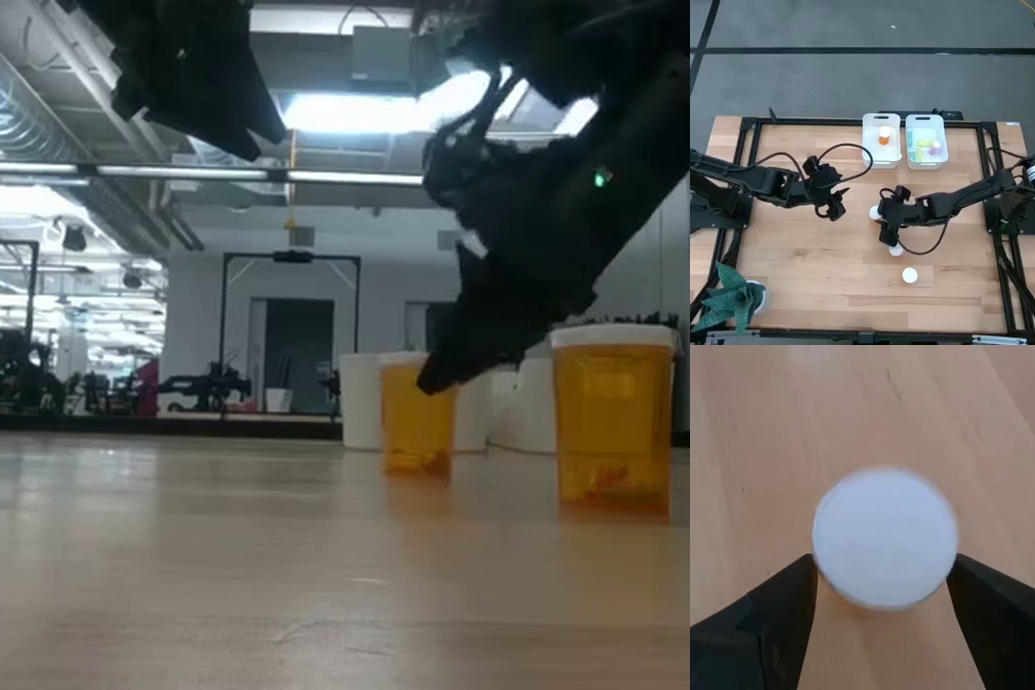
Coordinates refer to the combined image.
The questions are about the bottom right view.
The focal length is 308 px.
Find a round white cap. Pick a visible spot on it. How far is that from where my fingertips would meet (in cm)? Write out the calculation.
Where the fingertips would meet: at (889, 567), depth ≈ 10.9 cm
Round white cap: at (884, 536), depth ≈ 9.8 cm
Ahead = object depth - fingertip depth = 9.8 - 10.9 = -1.1 cm
Right of the fingertips ≈ -0.3 cm
Down from the fingertips ≈ -1.2 cm
Straight-line distance = √(ahead² + right² + down²) = √((-1.1)² + (-0.3)² + (-1.2)²) = 1.7 cm
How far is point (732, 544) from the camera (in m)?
0.16
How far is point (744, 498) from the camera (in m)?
0.17
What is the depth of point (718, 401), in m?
0.19
